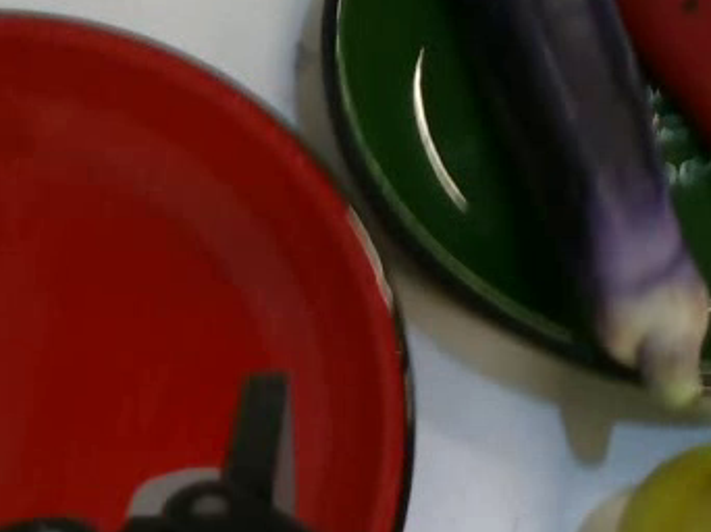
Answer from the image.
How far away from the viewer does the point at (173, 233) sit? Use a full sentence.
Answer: From the viewpoint of this photo, the point at (173, 233) is 0.393 m away.
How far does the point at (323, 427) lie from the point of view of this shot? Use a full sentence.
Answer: The point at (323, 427) appears at a camera distance of 0.362 m.
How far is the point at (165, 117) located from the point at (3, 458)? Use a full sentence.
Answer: The straight-line distance between the point at (165, 117) and the point at (3, 458) is 0.113 m.
